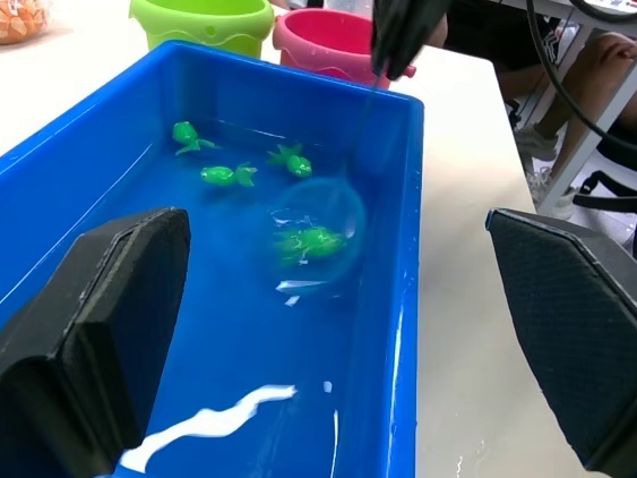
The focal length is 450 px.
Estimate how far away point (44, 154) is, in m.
0.199
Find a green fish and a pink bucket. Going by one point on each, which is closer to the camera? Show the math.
Green fish: pixel (287, 156), depth ≈ 32.6 cm
Pink bucket: pixel (320, 32), depth ≈ 40.3 cm
Depths: 32.6 < 40.3
Answer: green fish
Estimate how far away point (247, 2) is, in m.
0.390
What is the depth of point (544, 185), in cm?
152.0
